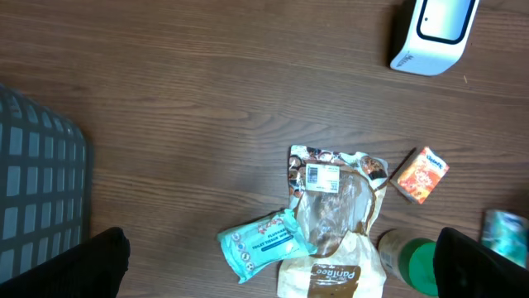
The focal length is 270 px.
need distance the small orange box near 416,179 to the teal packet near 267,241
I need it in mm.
241 mm.
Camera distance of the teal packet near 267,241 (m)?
0.373 m.
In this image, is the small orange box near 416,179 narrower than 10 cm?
Yes.
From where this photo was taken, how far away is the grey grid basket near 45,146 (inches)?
11.2 in.
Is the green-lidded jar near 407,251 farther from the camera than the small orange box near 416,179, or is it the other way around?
The small orange box.
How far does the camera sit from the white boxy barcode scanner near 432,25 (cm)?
38.3 cm.
